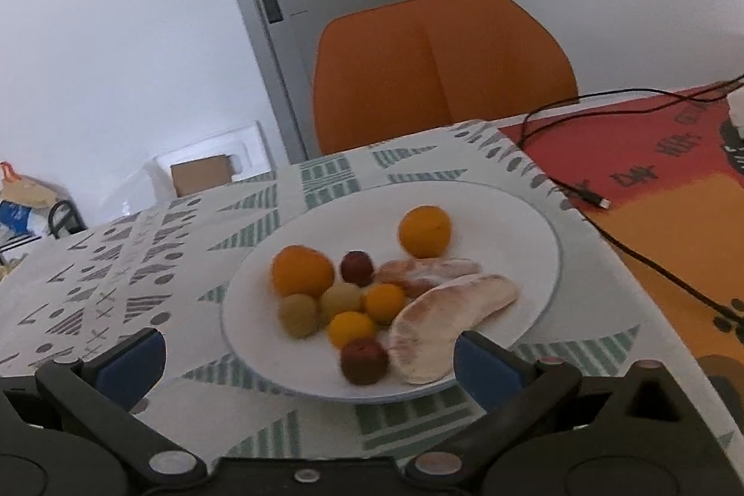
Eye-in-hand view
In terms of width, is the green fruit at 298,315 smaller than 40 mm?
yes
Is the peeled segment at 423,336 located up or down from the white plate at 500,232, as seen in the picture?
down
Given that the white plate at 500,232 won't move, must the green fruit at 298,315 go left or right to reach it?
right
